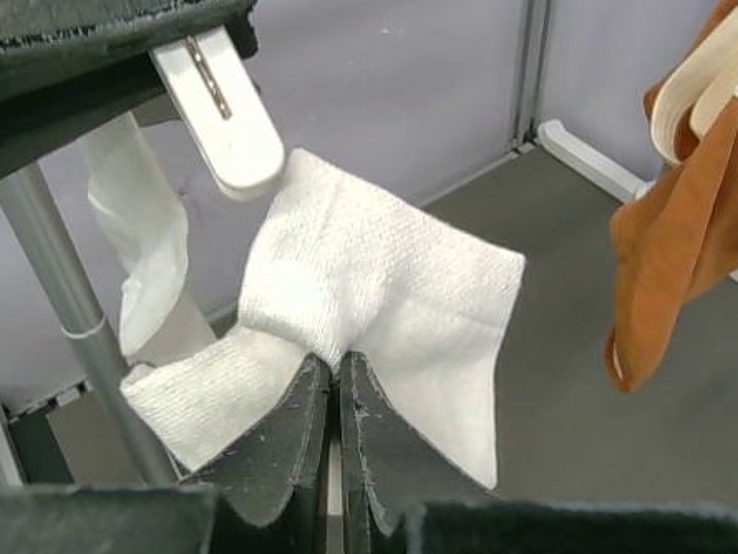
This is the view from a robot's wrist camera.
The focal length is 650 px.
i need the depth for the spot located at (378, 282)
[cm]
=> 15 cm
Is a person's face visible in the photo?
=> No, it is not.
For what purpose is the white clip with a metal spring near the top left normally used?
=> It is normally used to hold items such as fabric in place while they hang.
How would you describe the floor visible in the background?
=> The floor is a plain, dark grey surface.
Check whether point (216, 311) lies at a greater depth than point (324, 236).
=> Yep
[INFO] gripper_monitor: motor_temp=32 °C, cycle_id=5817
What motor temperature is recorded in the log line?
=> 32 °C
